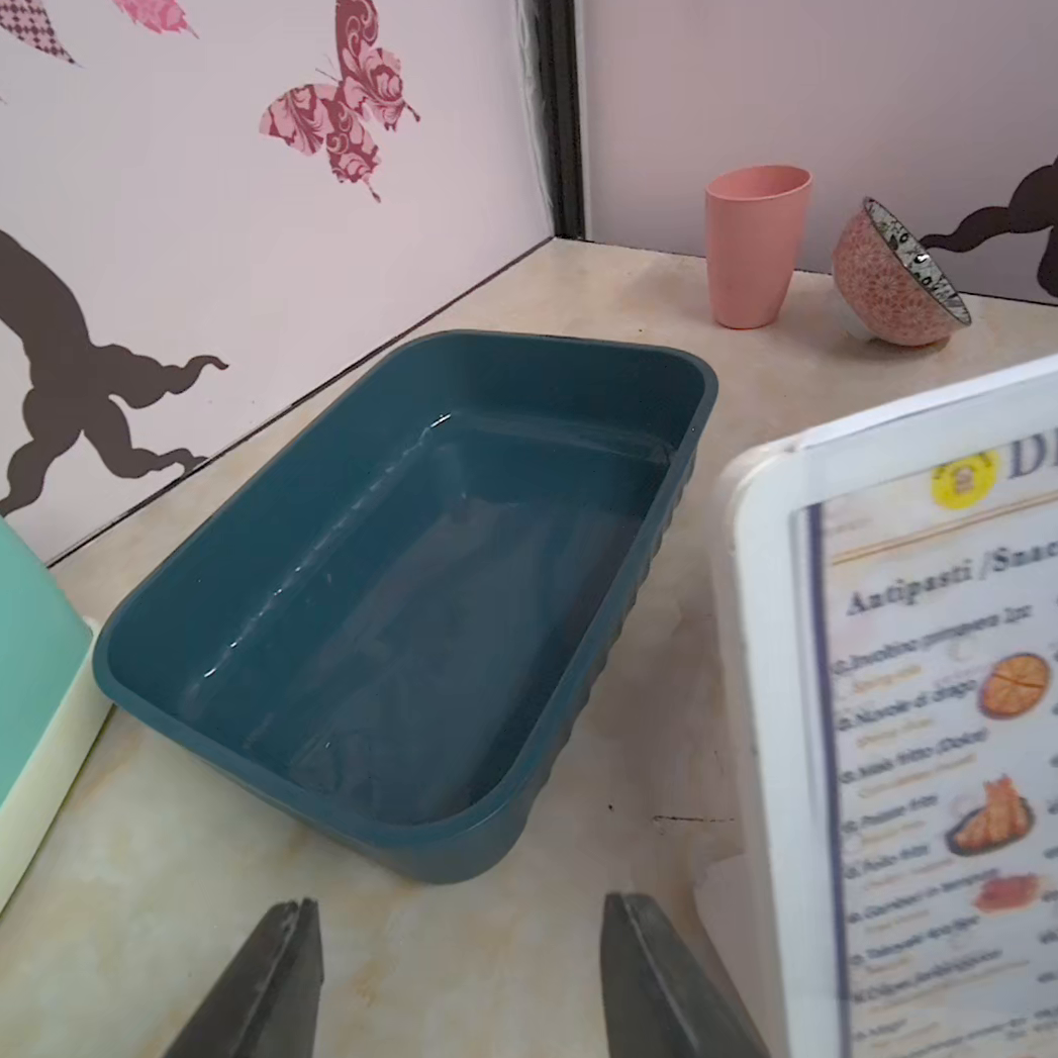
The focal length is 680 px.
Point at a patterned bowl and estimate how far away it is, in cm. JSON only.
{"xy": [899, 300], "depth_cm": 46.9}
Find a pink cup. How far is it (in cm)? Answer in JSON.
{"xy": [758, 199], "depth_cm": 51.2}
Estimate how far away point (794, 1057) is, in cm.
16.2
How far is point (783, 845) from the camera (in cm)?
14.4
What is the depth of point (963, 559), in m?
0.13
